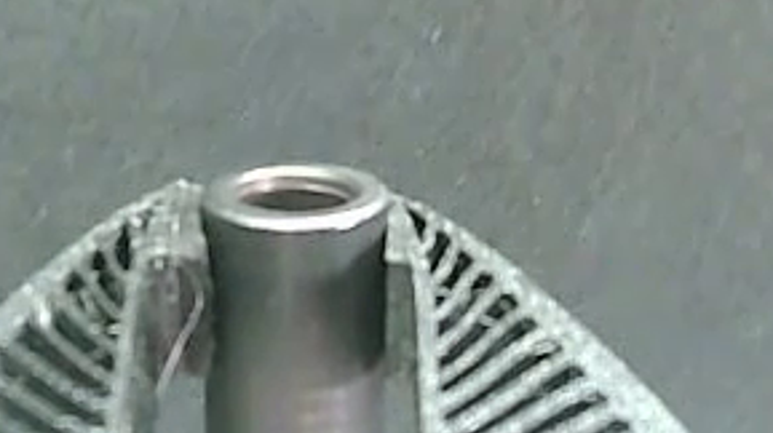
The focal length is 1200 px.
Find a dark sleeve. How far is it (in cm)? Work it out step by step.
Position in the image: (292, 351)
Edges: (209, 360), (381, 360)
Span in the image = 381 - 209 = 172 px
Real span ≈ 1.8 cm
Distance from the camera = focal length · real span / span in the image = 1200 · 1.8 / 172 = 12.6 cm
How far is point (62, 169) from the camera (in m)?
0.208
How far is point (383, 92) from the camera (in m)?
0.254
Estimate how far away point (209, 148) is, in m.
0.225
